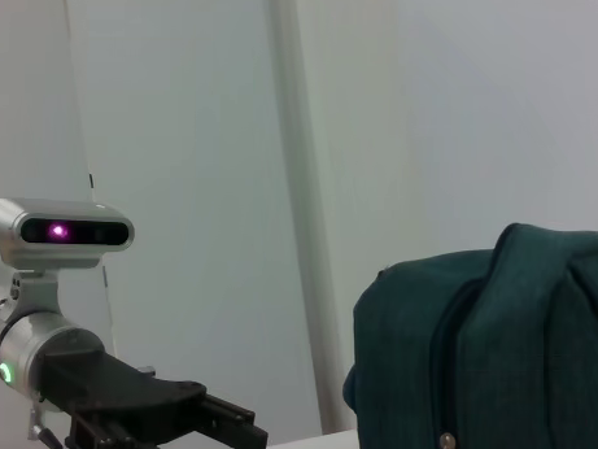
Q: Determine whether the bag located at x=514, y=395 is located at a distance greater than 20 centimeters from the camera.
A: Yes
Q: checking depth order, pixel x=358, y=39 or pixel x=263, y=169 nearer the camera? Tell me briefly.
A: It looks like pixel x=358, y=39 is nearer.
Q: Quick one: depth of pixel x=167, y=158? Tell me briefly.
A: It's roughly 127.5 centimeters from the lens.
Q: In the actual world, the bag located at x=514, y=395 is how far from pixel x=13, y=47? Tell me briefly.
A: Looks like 107.1 centimeters.
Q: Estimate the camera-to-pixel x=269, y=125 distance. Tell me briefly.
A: 128.6 centimeters or so.
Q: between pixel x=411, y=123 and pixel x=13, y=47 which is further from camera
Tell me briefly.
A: Pixel x=13, y=47 is the farther one.
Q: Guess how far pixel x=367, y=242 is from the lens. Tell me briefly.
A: It's about 113.5 centimeters away.
